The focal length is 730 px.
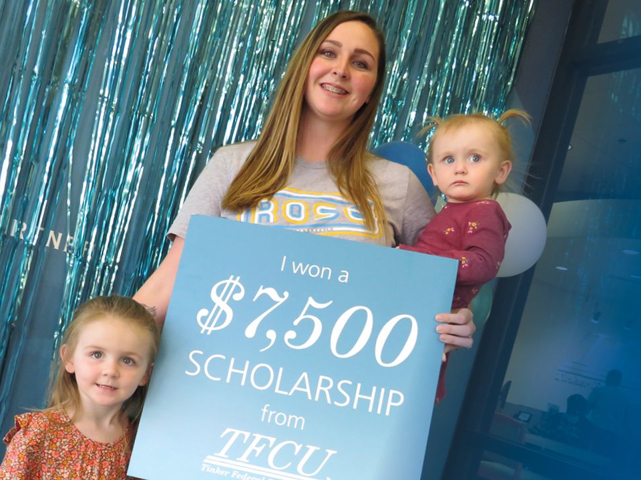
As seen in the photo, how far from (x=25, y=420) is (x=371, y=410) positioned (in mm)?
635

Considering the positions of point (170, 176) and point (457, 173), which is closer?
point (457, 173)

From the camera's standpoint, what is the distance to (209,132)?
248 centimetres

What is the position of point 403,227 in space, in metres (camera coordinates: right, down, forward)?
(0.19, -0.03, 1.71)

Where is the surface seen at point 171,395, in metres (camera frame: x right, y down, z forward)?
(-0.27, 0.28, 1.33)

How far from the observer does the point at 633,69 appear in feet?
10.3

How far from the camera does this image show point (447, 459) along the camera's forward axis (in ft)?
11.0

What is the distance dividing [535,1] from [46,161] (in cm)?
246

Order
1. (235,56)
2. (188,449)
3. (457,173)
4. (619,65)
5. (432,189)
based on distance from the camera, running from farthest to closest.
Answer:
(619,65)
(235,56)
(432,189)
(457,173)
(188,449)

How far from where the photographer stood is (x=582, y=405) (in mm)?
2834

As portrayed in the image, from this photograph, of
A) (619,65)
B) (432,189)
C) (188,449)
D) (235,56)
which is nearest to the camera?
(188,449)

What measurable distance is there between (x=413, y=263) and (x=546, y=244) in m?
1.99

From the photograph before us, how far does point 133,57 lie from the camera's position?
2.30 meters

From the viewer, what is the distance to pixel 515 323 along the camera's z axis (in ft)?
10.8

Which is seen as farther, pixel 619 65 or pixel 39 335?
pixel 619 65

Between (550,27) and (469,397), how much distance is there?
1820 millimetres

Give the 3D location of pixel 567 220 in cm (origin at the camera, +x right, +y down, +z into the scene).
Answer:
(107, -9, 317)

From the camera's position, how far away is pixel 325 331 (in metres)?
1.36

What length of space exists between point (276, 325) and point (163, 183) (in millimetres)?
1170

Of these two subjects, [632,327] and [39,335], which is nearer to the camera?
[39,335]

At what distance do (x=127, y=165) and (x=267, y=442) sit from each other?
126 centimetres

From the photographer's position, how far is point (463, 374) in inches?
132

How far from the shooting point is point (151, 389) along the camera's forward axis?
4.37 ft
